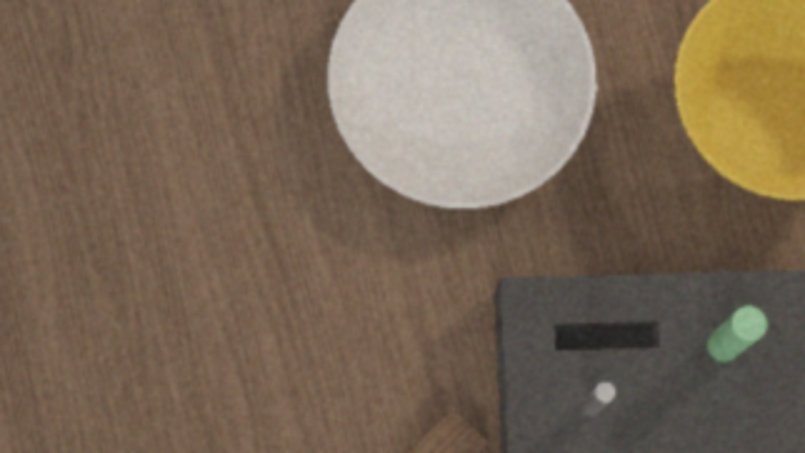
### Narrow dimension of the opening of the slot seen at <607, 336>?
0.017 meters

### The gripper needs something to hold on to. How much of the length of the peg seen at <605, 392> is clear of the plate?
0.061 meters

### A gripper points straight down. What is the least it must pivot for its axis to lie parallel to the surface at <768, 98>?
90 degrees

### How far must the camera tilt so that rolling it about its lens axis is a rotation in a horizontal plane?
14 degrees

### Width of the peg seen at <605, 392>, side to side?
0.011 meters

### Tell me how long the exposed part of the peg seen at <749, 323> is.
0.069 meters

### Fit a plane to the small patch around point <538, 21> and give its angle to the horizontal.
41 degrees

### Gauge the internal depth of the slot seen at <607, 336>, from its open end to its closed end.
0.025 meters

